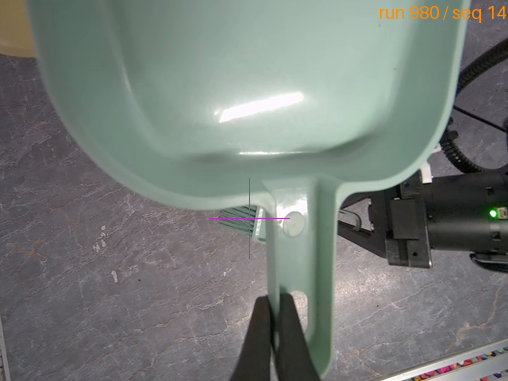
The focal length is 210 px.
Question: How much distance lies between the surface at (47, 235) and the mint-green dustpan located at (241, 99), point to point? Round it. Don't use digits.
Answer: Sixteen inches

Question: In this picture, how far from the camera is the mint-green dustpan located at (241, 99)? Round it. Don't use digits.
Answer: Four inches

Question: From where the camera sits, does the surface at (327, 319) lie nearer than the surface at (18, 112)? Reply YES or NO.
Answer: YES

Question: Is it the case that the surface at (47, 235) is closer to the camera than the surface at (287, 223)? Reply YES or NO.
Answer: NO

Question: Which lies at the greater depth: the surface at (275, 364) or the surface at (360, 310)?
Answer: The surface at (360, 310)

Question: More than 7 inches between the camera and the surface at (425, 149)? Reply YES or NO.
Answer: NO

